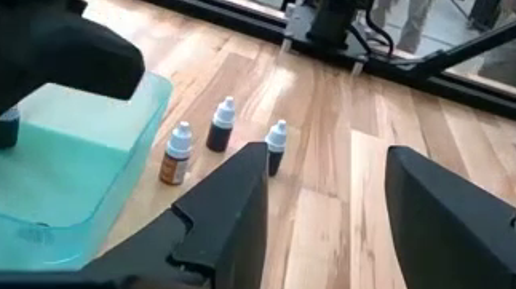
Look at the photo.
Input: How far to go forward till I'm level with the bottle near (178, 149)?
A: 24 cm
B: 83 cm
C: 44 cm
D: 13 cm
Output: A
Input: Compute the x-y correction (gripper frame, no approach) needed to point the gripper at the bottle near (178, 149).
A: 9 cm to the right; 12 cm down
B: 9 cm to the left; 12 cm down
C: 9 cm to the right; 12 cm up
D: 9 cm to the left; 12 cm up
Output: B
